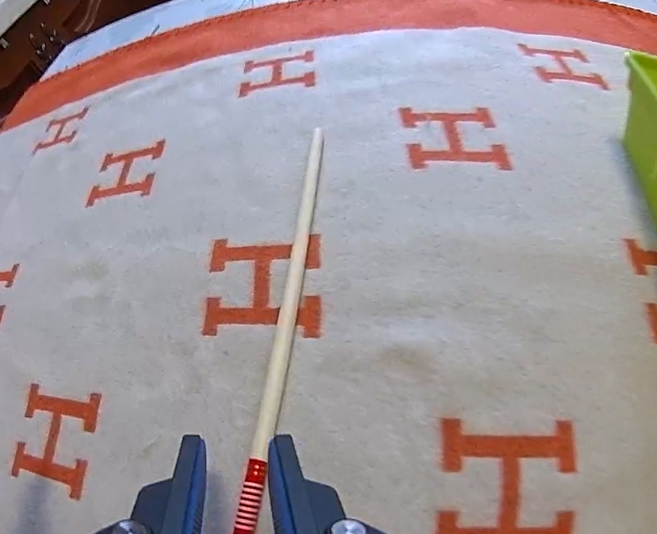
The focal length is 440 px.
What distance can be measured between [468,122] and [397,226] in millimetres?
74

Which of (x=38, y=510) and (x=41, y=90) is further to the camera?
(x=41, y=90)

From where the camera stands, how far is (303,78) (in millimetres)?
238

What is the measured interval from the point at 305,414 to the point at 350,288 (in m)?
0.048

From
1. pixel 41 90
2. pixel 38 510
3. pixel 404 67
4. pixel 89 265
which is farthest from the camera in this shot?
pixel 41 90

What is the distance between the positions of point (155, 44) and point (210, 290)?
0.269 meters

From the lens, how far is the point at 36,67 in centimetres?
46.1

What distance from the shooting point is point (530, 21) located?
247 mm

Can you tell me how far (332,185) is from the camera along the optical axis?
18.8 centimetres

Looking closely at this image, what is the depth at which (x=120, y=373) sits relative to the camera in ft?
0.510

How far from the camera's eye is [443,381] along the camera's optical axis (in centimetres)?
13.5

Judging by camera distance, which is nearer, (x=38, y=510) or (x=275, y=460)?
(x=275, y=460)

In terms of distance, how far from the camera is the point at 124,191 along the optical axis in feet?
0.707

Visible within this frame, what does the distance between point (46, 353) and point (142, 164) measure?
0.117m

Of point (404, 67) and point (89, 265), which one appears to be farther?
point (404, 67)

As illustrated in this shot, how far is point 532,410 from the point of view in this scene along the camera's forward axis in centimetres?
12.5

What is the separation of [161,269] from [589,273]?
17.7 centimetres

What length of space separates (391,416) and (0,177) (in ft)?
1.093

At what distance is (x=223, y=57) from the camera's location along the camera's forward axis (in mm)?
274

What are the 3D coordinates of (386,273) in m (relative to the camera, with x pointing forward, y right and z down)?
(0.160, 0.022, 0.002)

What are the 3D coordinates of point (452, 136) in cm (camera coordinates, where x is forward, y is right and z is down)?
(19.3, 6.0, -6.2)

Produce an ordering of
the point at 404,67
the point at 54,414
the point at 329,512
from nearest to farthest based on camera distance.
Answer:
the point at 329,512, the point at 54,414, the point at 404,67

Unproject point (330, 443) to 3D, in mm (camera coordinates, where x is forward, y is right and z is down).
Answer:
(130, 2, 55)
